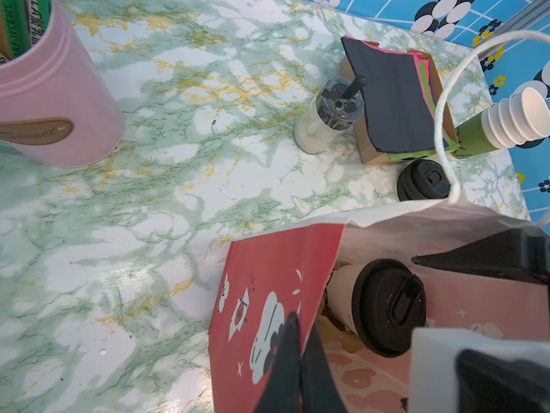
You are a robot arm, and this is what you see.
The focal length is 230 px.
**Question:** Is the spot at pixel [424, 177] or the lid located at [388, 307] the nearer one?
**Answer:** lid located at [388, 307]

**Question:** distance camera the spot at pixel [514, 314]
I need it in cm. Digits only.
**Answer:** 17.2

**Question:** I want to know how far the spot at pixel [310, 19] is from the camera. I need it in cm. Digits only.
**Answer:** 43.7

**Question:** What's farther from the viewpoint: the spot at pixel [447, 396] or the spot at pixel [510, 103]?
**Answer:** spot at pixel [510, 103]

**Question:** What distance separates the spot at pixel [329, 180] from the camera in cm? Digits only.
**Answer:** 39.1

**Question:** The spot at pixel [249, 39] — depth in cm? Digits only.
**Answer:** 38.8

